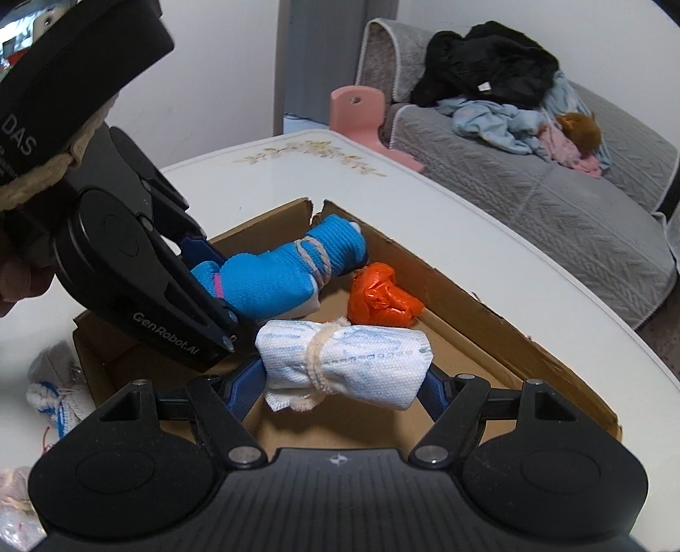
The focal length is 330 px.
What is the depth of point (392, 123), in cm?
85.0
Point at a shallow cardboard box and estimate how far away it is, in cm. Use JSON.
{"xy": [471, 340], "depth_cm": 22.1}
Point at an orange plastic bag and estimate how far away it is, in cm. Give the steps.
Pixel: (376, 301)
Opposite edges: (350, 292), (412, 296)
Size in pixels = √((412 − 350)² + (296 − 292)²) = 62 px
Real size ≈ 4.4 cm
Depth = focal length × real size ÷ size in pixels = 330 × 4.4 ÷ 62 = 23.4 cm
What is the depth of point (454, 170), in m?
0.788
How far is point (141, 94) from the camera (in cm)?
71.8
